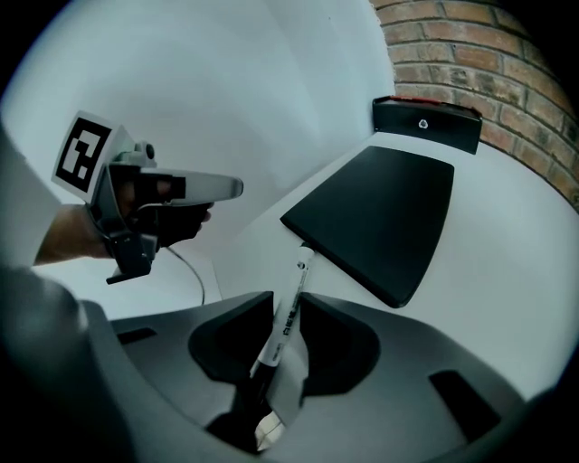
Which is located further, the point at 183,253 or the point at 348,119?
the point at 183,253

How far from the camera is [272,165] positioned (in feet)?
1.21

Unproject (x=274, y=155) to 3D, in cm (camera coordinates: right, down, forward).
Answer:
(-4.1, -20.1, 35.6)

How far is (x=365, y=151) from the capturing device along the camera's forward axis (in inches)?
7.96

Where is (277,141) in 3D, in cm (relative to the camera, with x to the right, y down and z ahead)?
(-3.3, -23.3, 33.8)

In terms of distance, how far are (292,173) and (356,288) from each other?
0.38 m

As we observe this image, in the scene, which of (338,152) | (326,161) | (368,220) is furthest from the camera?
(326,161)

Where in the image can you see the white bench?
(507, 262)

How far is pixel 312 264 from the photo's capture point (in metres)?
0.13

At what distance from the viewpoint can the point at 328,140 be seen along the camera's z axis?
0.38m

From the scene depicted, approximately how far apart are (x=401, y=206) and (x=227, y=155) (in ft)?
1.17

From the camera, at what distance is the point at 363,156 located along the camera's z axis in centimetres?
19.5

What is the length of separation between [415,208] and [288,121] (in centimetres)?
36.6

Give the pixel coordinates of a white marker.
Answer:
(298, 271)

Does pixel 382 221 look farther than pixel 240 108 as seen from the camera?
No

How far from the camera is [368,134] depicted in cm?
29.2

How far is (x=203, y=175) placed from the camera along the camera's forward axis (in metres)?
0.10

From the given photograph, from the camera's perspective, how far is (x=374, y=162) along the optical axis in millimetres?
177

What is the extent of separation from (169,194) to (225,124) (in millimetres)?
273
